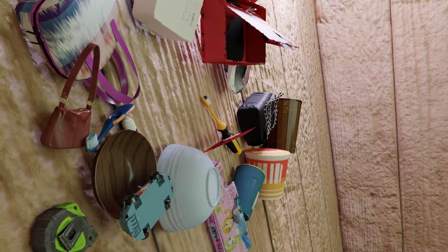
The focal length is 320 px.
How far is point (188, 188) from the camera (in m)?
0.506
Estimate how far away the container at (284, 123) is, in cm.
103.7
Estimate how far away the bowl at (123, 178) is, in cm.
43.6
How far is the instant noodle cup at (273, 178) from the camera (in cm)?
88.6
